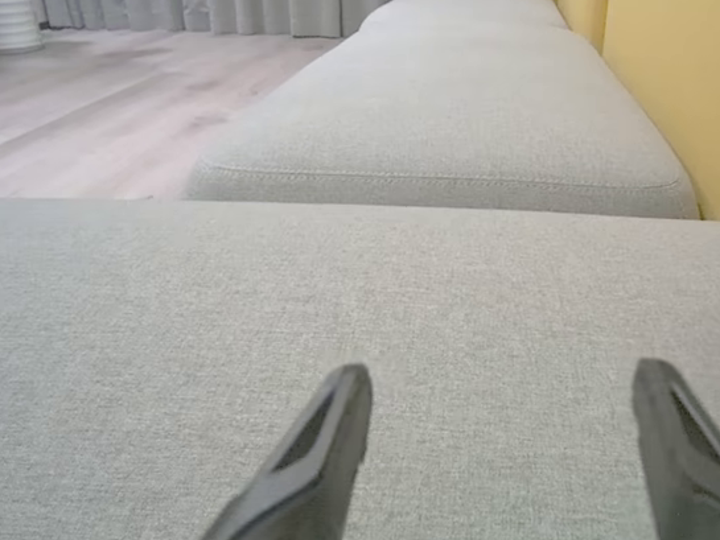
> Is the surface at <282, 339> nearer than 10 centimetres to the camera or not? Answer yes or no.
No
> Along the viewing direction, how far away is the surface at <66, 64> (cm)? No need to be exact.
316 centimetres
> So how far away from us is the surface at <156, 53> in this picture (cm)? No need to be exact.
344 centimetres
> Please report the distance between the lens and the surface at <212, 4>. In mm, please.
4011 millimetres
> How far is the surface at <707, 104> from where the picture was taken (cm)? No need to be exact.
70 centimetres
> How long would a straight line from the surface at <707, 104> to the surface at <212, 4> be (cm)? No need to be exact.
374 centimetres
